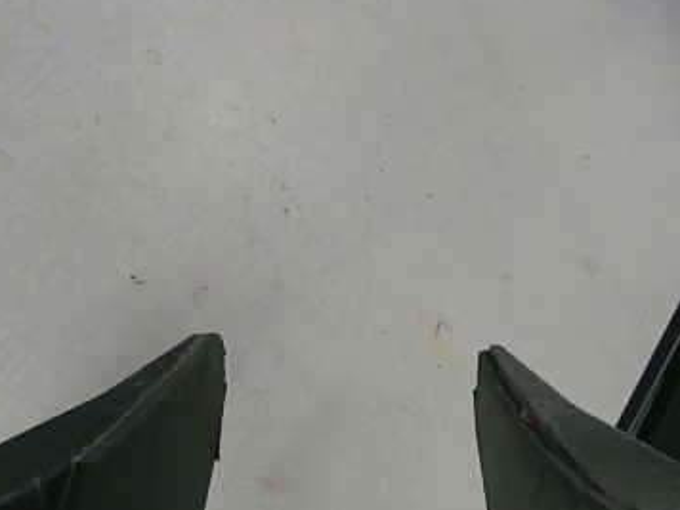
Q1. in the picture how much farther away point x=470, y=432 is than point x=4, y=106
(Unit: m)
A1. 0.051 meters

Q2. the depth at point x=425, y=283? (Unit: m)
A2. 0.335 meters

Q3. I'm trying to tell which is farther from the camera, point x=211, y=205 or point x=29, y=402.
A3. Point x=211, y=205

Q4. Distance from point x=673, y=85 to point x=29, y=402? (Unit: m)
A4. 0.385 meters

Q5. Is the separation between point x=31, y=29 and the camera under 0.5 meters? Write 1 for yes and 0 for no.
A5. 1

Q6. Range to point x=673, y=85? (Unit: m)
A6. 0.440 meters

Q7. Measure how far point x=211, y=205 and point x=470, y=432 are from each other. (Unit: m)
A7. 0.149 meters

